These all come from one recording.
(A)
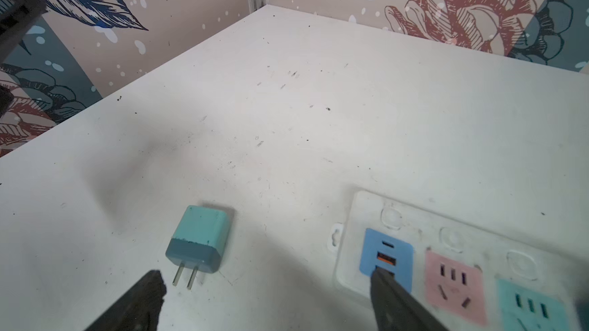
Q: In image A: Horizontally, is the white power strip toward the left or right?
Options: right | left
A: right
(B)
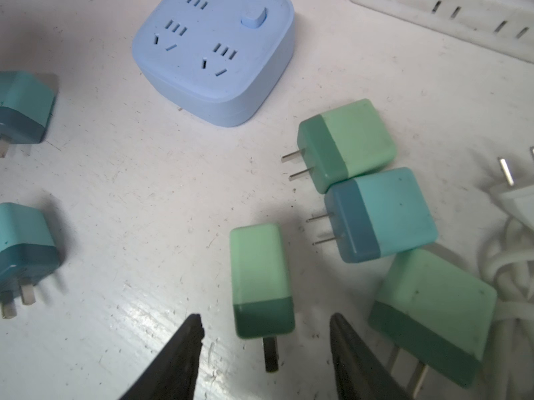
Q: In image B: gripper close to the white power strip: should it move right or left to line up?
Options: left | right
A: right
